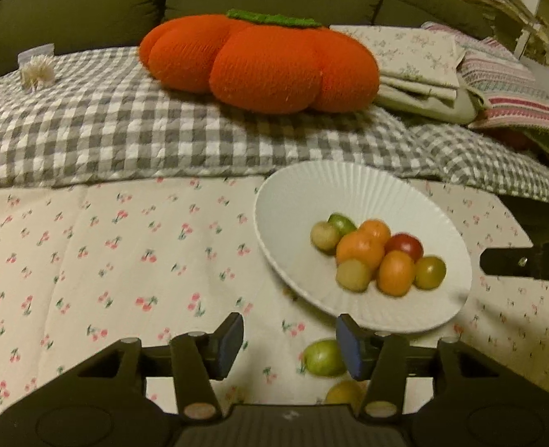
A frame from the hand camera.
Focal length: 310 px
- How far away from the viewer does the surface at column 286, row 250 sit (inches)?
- 10 in from the camera.
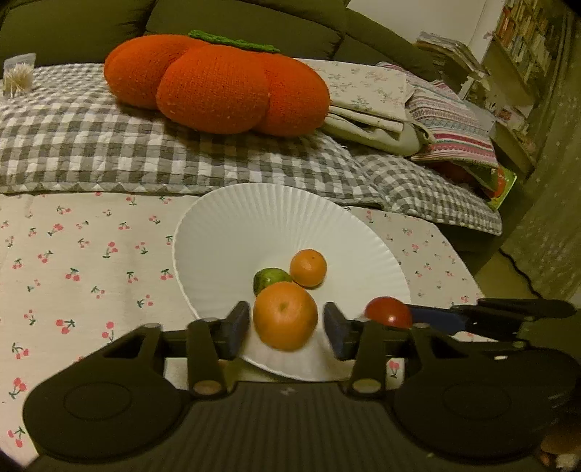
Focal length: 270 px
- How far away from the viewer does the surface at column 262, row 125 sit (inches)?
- 12 in from the camera.
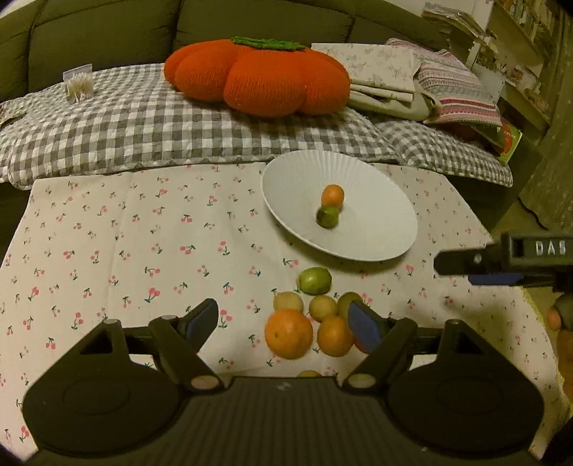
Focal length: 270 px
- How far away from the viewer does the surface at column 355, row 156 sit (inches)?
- 18 in from the camera.
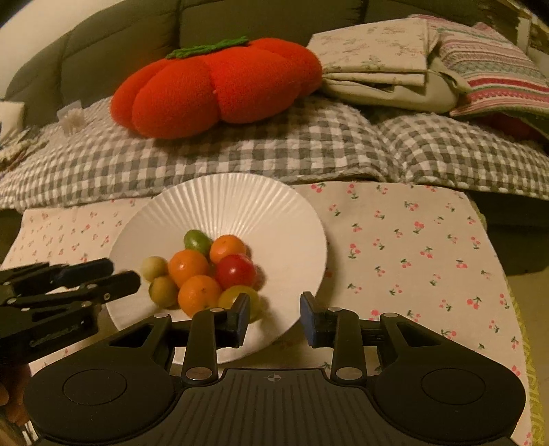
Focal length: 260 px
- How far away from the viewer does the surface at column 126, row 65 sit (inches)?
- 24 in from the camera.
